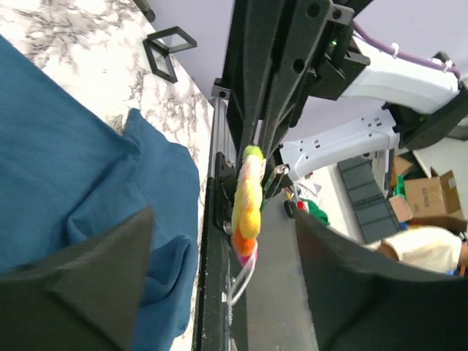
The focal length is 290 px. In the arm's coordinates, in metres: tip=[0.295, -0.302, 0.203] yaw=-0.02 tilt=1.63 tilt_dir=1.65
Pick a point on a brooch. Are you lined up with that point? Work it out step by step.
Brooch: at (247, 201)
Where the gripper would land if lowered straight down: (223, 215)
Gap right in the image ≈ 0.001 m
Gap up in the image ≈ 0.003 m
Image right, in the arm's axes = (cos(yaw), sin(yaw)) = (cos(-0.02), sin(-0.02)) = (1.000, -0.020)
Image up, in the arm's axes = (-sin(yaw), cos(yaw)) = (0.020, 1.000)
Move = gap right × image right + gap up × image up = 0.001 × (1.000, -0.020) + 0.003 × (0.020, 1.000) = (0.001, 0.003) m
Goal = tip + move = (0.295, -0.302) + (0.001, 0.003) = (0.296, -0.299) m
Length of the move = √(0.001² + 0.003²) = 0.003 m
Lined up (within 0.02 m)? 0.003 < 0.02, so yes
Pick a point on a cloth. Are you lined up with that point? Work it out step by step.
Cloth: at (65, 168)
Where the gripper would land if lowered straight down: (223, 215)
Gap right in the image ≈ -0.027 m
Gap up in the image ≈ 0.120 m
Image right, in the arm's axes = (cos(yaw), sin(yaw)) = (cos(-0.02), sin(-0.02)) = (1.000, -0.020)
Image up, in the arm's axes = (-sin(yaw), cos(yaw)) = (0.020, 1.000)
Move = gap right × image right + gap up × image up = -0.027 × (1.000, -0.020) + 0.120 × (0.020, 1.000) = (-0.025, 0.121) m
Goal = tip + move = (0.295, -0.302) + (-0.025, 0.121) = (0.270, -0.181) m
Length of the move = √((-0.025)² + 0.121²) = 0.124 m
Lined up (within 0.02 m)? 0.124 ≥ 0.02, so no
